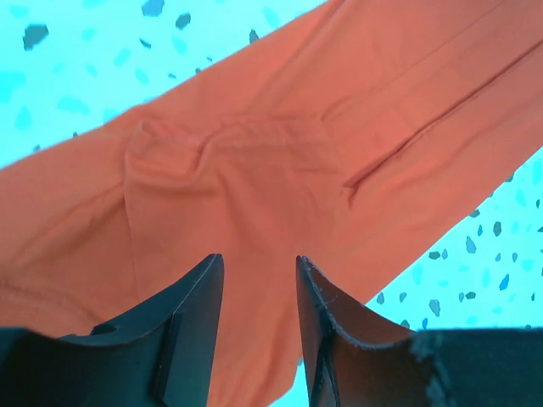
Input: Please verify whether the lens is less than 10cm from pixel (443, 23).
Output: No
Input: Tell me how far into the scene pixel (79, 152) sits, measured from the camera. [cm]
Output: 21.7cm or so.
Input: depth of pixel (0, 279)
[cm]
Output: 20.9cm or so.
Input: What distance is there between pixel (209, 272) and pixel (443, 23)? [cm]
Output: Around 31.8cm, point to point.
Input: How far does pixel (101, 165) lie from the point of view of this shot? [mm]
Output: Approximately 222mm.
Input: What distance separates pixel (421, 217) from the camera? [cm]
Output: Maybe 30.9cm.
